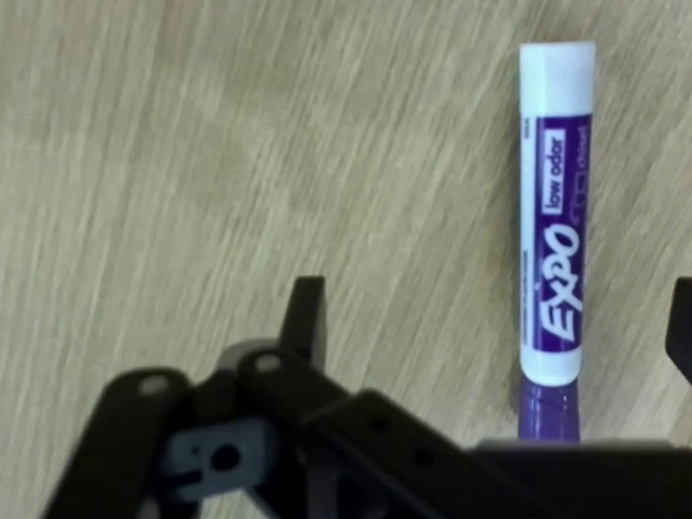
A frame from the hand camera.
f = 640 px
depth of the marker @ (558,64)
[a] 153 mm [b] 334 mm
a
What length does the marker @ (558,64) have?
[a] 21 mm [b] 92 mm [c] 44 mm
b
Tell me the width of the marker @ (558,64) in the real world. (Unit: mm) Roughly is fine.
17 mm
